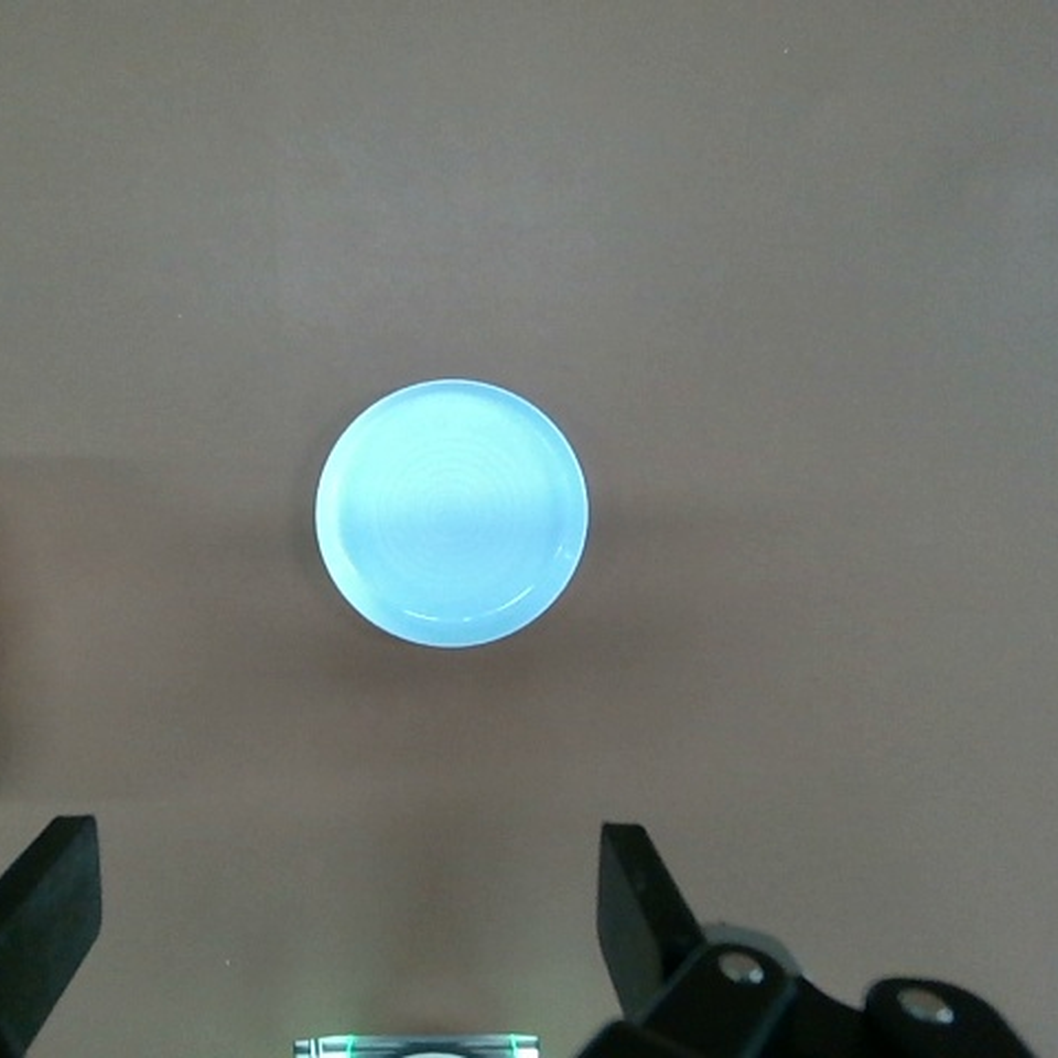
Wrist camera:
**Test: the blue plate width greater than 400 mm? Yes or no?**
no

